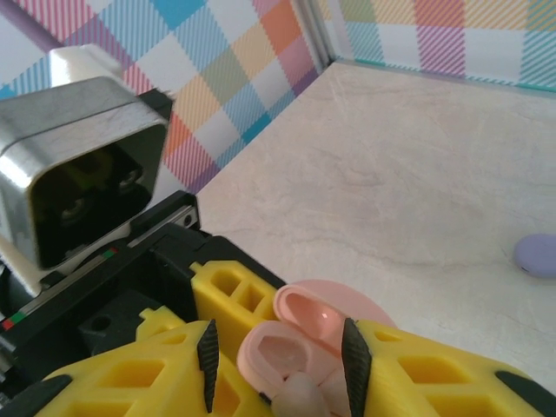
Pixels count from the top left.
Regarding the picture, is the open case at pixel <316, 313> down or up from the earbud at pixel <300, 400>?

up

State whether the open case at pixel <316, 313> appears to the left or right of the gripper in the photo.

right

